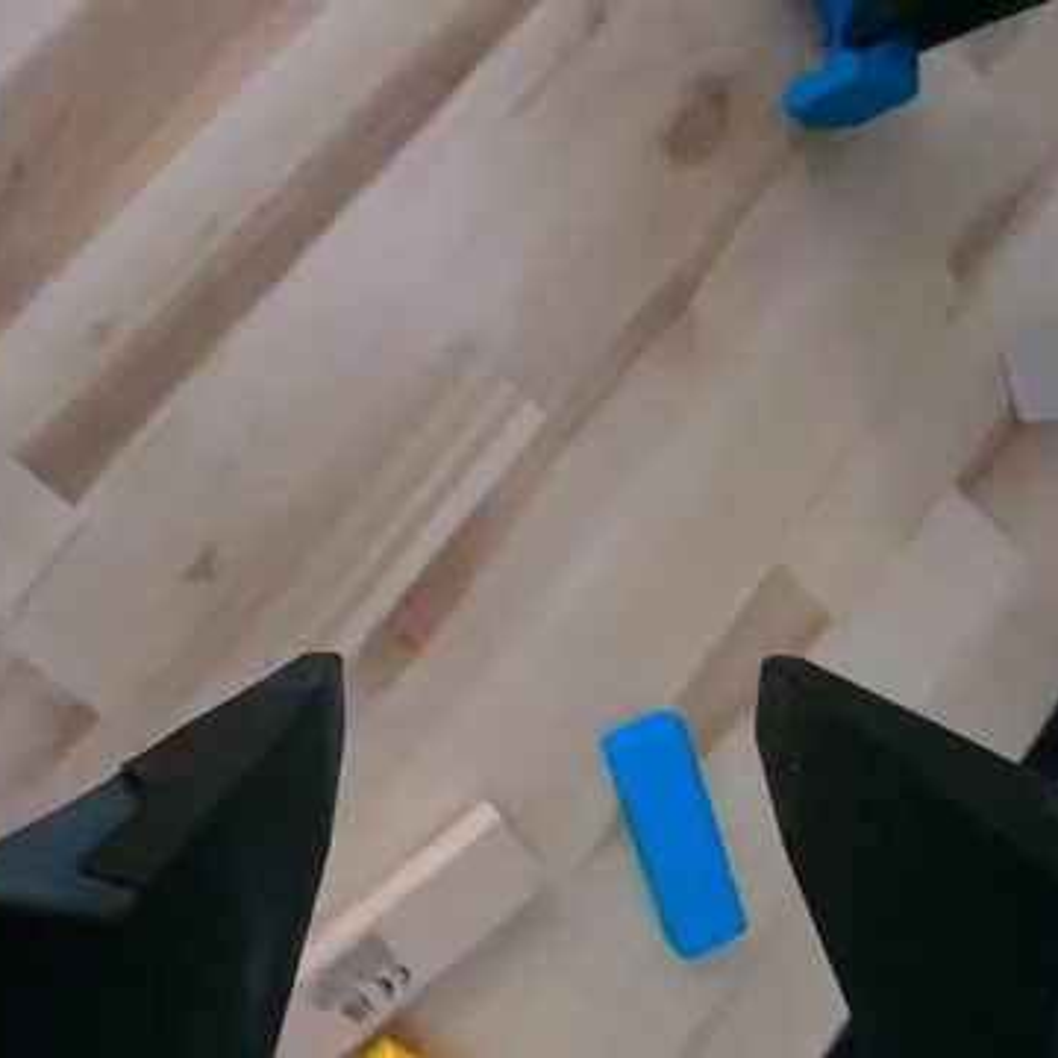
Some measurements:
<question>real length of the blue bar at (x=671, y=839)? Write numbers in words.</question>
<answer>Eight centimetres.</answer>
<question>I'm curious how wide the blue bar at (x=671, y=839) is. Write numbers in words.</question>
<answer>Three centimetres.</answer>
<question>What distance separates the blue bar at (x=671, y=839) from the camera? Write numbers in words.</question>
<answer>Thirty centimetres.</answer>
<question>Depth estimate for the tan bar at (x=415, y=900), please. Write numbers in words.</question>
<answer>Twenty-nine centimetres.</answer>
